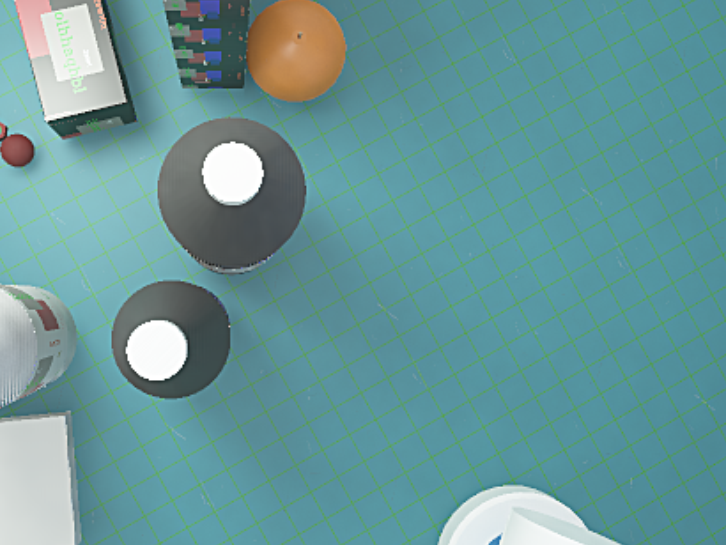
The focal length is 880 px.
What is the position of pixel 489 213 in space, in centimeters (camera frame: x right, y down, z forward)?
(10.9, -5.2, 77.9)

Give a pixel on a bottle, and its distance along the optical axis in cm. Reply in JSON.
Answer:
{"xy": [167, 342], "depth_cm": 43.9}

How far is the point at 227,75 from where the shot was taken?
70.2 cm

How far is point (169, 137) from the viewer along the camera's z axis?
0.74 m

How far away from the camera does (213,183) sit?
0.43 metres

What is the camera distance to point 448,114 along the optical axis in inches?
30.56

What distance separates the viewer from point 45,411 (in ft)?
2.35

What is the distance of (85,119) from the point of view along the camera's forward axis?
0.68 meters

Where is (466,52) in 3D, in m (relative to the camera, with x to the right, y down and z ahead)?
(0.089, -0.193, 0.780)

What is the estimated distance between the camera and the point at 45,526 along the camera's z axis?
687 mm

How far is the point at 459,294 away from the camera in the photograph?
0.77m
